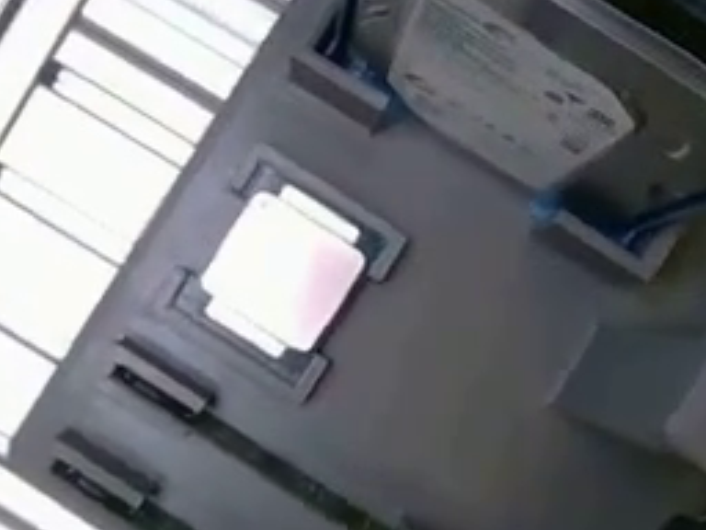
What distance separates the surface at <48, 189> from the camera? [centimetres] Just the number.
36.5

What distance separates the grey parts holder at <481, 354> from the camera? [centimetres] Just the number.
36.2

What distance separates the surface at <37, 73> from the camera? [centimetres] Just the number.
36.7

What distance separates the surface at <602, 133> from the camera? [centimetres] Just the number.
27.1

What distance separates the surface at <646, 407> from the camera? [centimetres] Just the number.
25.5

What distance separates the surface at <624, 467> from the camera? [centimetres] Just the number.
36.2

